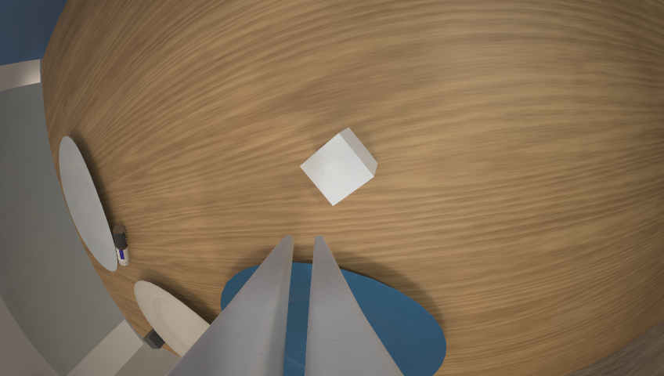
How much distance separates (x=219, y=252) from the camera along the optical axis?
211 millimetres

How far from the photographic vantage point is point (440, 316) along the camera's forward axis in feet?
0.574

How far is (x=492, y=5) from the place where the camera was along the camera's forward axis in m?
0.094

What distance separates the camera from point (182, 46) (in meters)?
0.150

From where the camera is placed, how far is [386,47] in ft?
0.400

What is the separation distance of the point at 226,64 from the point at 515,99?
0.190 m

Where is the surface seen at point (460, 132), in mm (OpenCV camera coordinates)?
(75, -32, 128)

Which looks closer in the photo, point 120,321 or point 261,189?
point 261,189

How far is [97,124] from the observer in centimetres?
21.2

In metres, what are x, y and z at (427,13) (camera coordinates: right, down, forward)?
(0.054, -0.099, 0.108)

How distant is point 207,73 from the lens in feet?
0.502

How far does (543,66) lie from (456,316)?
7.87 inches

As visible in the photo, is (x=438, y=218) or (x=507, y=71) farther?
(x=438, y=218)

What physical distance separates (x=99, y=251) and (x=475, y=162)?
0.590 m

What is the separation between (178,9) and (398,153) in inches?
8.31

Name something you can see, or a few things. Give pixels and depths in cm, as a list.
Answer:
- plate (169,316): 30.6 cm
- battery (121,244): 25.3 cm
- block (341,166): 12.4 cm

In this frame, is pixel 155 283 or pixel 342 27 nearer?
pixel 342 27

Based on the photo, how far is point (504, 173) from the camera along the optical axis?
0.127 m
